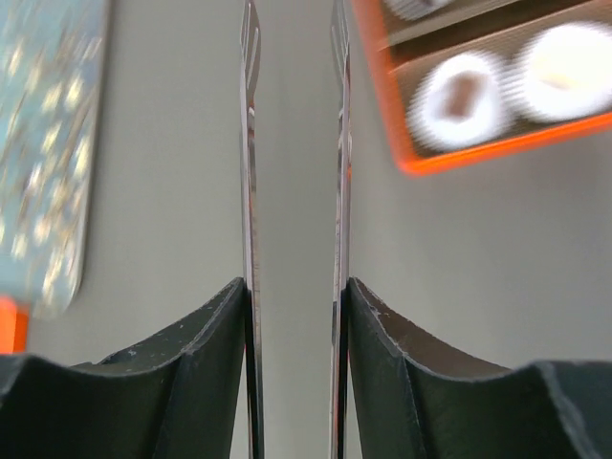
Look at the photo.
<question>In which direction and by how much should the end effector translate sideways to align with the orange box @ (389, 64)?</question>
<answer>7.1 cm to the right.</answer>
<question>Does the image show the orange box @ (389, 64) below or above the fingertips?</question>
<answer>Above.</answer>
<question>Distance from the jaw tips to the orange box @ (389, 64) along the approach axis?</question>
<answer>21.2 cm.</answer>
